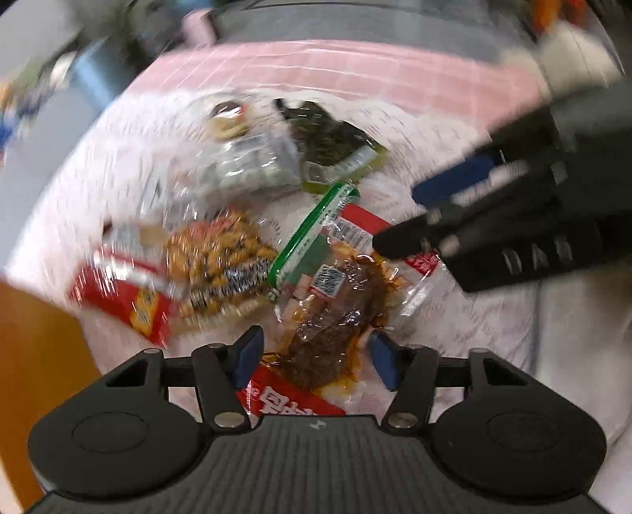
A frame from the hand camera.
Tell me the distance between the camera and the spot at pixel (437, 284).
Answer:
about 16.7 centimeters
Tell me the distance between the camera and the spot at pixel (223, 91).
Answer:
about 28.1 centimeters
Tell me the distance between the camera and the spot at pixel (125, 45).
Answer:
about 109.6 centimeters
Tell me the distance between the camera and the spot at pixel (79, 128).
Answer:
about 102.8 centimeters
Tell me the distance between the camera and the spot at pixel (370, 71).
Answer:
about 26.0 centimeters
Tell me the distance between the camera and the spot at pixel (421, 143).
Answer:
about 21.4 centimeters
